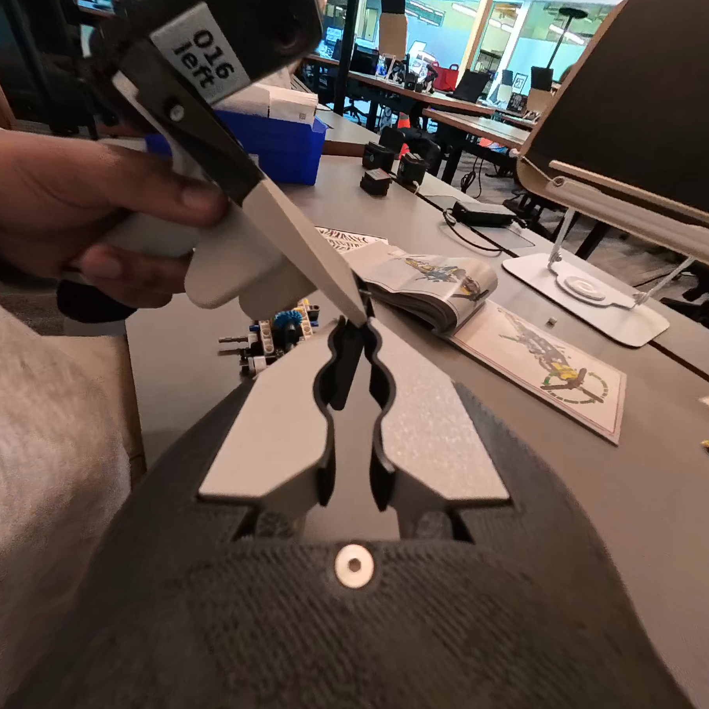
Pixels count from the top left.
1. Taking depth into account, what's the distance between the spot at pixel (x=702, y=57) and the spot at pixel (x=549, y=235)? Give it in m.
2.497 m
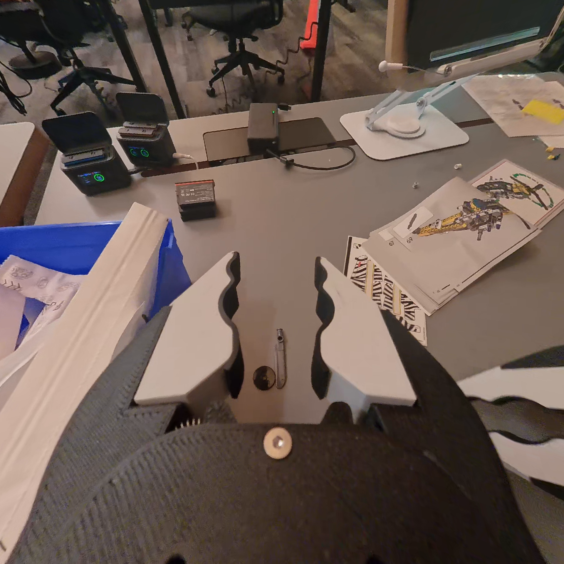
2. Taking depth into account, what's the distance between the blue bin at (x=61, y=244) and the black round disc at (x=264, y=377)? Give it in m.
0.247 m
